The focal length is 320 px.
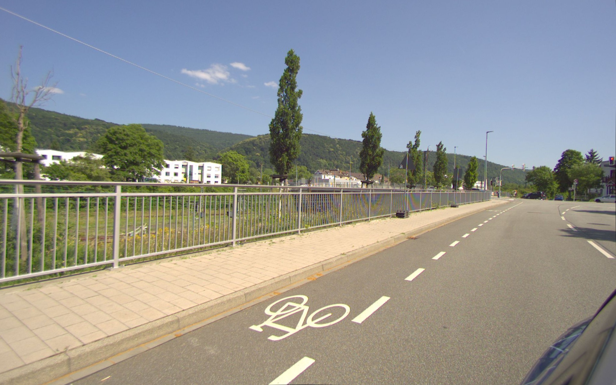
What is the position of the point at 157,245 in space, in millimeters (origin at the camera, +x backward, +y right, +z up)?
(-6917, -3184, -1183)

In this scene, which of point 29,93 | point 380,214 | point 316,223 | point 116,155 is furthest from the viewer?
point 116,155

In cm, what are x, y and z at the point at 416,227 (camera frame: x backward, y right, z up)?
(-1133, 399, -134)

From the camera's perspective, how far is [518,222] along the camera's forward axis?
581 inches

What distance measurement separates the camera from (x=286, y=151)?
10910mm

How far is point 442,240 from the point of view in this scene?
9352 mm

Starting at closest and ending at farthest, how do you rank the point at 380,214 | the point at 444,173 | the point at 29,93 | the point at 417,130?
the point at 29,93, the point at 380,214, the point at 417,130, the point at 444,173

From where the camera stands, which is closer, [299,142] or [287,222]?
[287,222]

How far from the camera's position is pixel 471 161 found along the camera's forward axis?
1544 inches

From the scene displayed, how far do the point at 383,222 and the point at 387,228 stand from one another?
1.41 meters

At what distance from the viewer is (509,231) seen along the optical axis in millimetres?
11586

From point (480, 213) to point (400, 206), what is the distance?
7.51 meters

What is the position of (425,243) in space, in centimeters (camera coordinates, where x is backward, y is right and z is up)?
(-881, 335, -145)

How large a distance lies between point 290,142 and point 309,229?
302 centimetres

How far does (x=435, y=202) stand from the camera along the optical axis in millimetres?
21452

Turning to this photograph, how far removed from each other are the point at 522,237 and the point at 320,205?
257 inches

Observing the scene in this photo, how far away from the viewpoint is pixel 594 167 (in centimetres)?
6129

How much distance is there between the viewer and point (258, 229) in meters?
9.14

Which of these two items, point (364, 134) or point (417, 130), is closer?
point (364, 134)

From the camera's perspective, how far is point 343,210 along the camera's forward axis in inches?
436

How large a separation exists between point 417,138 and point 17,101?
21654 mm

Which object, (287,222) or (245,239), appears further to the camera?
(287,222)

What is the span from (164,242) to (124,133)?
8333cm
